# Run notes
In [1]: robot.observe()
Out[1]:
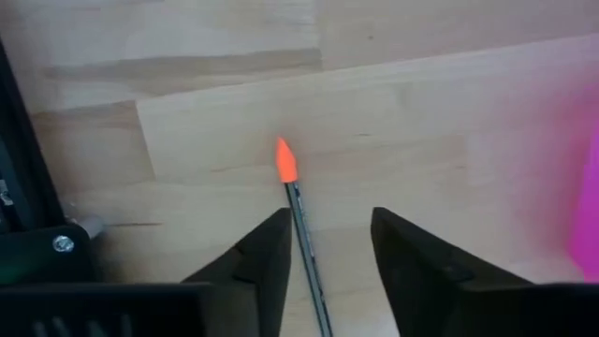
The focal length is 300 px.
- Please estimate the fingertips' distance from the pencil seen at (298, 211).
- The gap from the gripper tips to the pencil seen at (298, 211) is around 8.2 centimeters.
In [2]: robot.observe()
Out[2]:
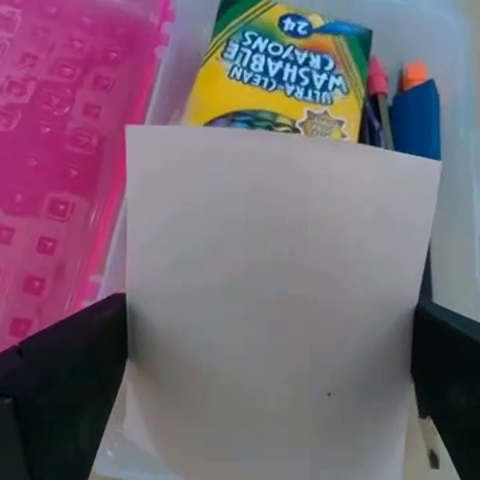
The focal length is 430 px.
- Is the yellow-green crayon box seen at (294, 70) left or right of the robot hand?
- The yellow-green crayon box seen at (294, 70) lies to the gripper's right.
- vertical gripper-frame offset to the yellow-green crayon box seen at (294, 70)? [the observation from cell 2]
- In the eye-in-hand camera, the up/down gap between the gripper's aim and the yellow-green crayon box seen at (294, 70) is 6.2 centimeters up.
